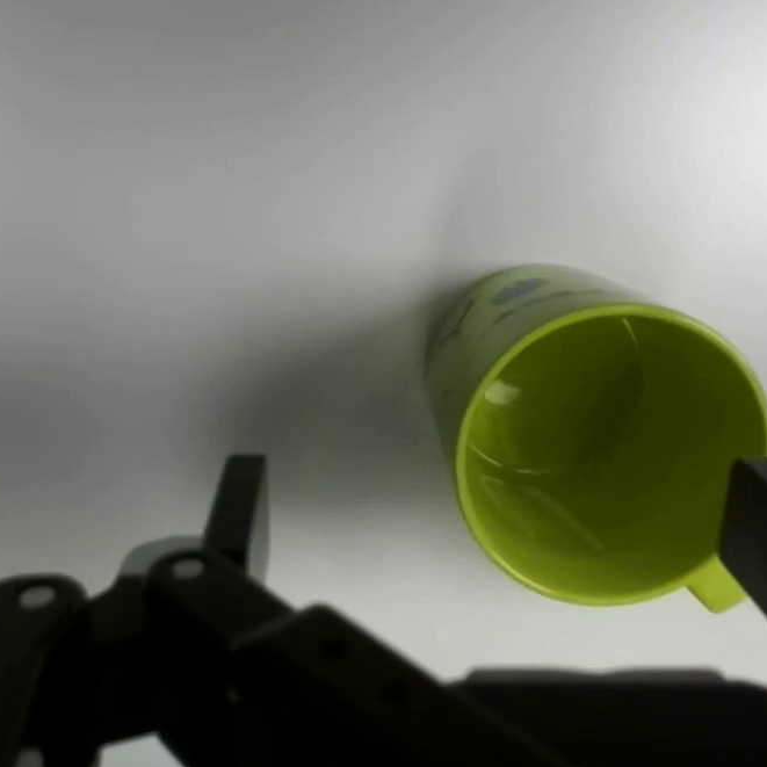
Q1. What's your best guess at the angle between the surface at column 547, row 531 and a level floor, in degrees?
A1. 87

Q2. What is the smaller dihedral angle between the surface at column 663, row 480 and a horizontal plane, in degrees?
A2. 87

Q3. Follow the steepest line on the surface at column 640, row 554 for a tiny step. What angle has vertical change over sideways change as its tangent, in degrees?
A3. 90

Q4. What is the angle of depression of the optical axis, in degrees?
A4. 74

